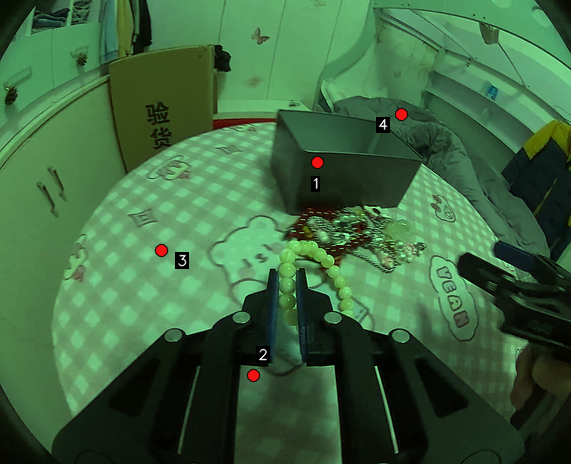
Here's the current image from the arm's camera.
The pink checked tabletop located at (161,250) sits 15.5 centimeters from the camera.
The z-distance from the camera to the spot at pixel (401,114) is 124.1 centimeters.
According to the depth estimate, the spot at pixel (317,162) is 16.7 centimeters from the camera.
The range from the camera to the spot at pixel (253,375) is 10.6 centimeters.
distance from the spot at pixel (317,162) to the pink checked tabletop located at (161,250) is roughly 14.2 centimeters
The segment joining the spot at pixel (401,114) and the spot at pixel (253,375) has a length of 161.6 centimeters.
